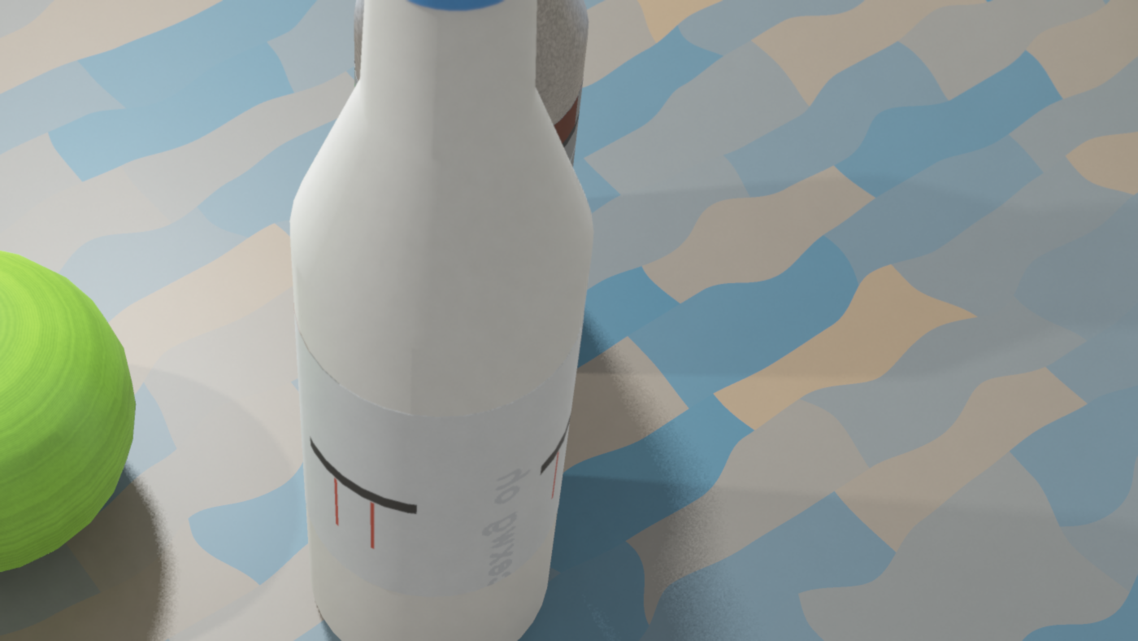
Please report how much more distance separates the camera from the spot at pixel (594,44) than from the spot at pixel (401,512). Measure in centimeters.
About 18.8 centimetres

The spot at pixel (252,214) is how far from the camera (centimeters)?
About 58.3 centimetres

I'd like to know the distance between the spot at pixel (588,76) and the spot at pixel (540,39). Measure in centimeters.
About 15.3 centimetres

